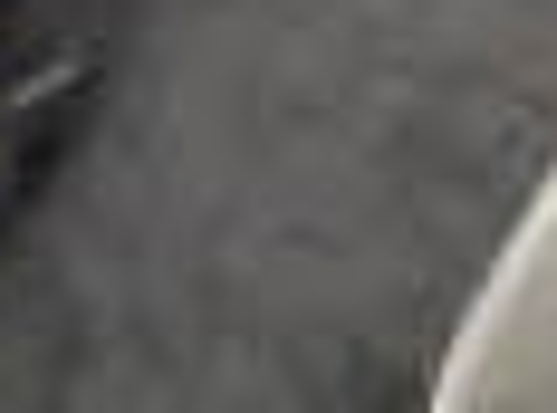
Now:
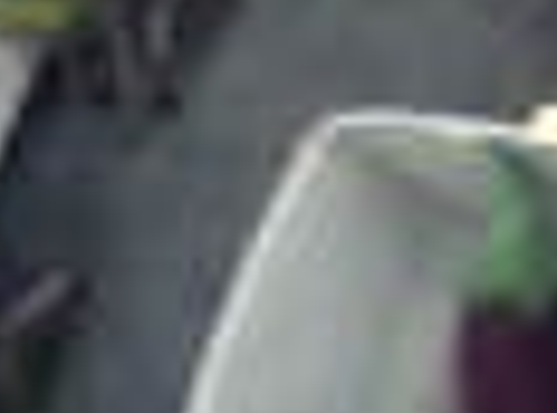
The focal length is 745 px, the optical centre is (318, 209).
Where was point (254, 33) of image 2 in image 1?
out of view
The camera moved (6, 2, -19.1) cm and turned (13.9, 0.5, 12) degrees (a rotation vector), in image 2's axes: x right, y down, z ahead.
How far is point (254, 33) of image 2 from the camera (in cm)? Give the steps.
Match in image 1: out of view, so can't triangulate
Depth ≈ 221.0 cm
